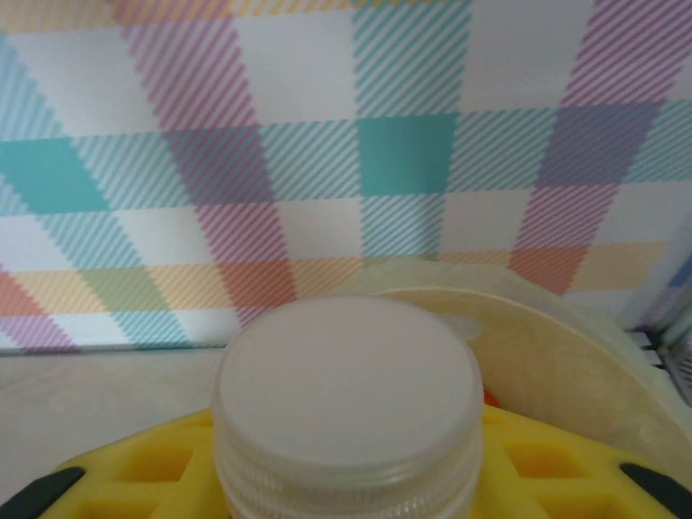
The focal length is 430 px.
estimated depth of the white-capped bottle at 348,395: 2.4 inches
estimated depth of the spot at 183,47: 12.7 inches
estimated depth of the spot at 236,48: 12.8 inches
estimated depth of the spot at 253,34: 12.5 inches
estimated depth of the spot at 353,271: 20.3 inches
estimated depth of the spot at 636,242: 19.1 inches
